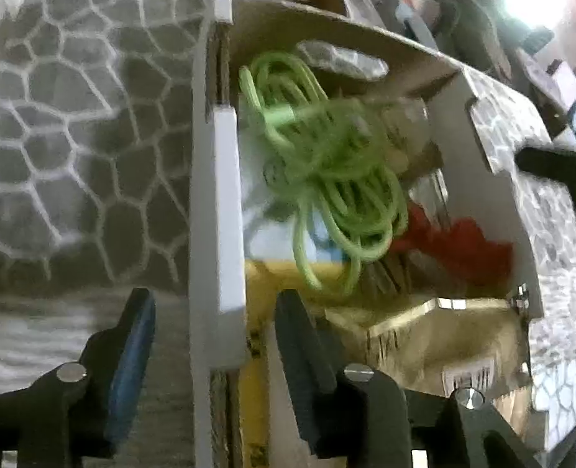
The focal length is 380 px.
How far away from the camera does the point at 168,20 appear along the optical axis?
21.8 cm

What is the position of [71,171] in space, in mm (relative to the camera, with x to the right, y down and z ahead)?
(-108, -31, 167)

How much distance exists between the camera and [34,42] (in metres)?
0.174

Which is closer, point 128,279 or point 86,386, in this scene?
point 86,386

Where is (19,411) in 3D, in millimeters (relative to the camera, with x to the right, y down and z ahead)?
(-53, 39, 59)

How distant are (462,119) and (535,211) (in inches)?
8.04

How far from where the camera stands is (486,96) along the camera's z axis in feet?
1.242

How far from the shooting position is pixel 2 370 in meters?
0.125

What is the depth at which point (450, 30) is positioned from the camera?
728 mm

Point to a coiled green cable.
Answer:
(329, 170)

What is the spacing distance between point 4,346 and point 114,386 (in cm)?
10.6

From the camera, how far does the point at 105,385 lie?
0.070 m

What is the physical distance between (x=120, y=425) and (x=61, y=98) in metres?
0.182

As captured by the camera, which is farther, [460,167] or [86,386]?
[460,167]

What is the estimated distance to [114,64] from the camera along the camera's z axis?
0.634 feet

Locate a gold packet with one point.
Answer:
(434, 344)

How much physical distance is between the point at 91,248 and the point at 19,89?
10.6 centimetres

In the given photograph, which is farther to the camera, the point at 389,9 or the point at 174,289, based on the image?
the point at 389,9

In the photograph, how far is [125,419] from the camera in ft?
0.235
